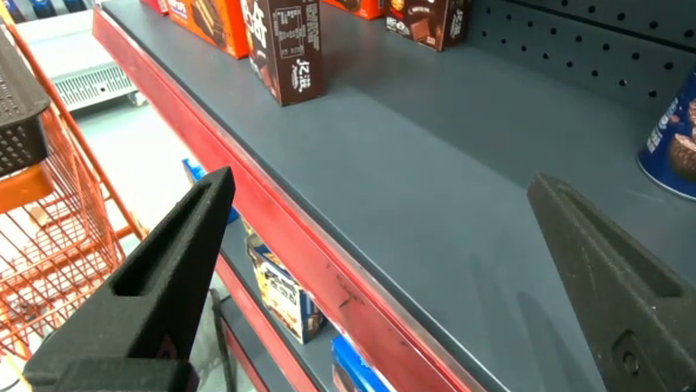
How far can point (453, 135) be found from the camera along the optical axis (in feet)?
1.105

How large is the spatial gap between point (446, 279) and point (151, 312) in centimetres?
19.4

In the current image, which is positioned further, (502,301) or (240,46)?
(240,46)

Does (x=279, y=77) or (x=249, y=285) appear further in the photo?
(x=249, y=285)

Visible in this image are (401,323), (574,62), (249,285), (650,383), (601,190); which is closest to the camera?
(650,383)

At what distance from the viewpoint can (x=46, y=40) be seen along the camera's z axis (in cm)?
152.6

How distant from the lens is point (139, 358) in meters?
0.070

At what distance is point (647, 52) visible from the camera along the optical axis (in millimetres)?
340

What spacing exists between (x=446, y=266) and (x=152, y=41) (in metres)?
0.447

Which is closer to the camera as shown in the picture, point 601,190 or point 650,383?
point 650,383

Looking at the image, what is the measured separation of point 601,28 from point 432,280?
0.306m

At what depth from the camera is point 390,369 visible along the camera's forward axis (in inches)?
9.65

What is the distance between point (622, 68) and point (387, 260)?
0.305 m

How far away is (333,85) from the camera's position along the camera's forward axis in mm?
399

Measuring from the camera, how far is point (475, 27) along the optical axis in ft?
1.494

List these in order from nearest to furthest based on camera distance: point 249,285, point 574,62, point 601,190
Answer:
point 601,190 → point 574,62 → point 249,285

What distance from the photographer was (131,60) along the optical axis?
48.7cm

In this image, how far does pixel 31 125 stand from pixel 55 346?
535 mm

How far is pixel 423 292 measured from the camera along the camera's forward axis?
23.4cm

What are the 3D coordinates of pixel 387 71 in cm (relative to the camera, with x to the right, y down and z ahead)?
(4.3, -13.5, 41.9)

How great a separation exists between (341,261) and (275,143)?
0.130 metres

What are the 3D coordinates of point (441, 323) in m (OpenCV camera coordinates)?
(0.053, 0.072, 0.221)

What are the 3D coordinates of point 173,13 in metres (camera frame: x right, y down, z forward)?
(-0.230, -0.241, 0.515)
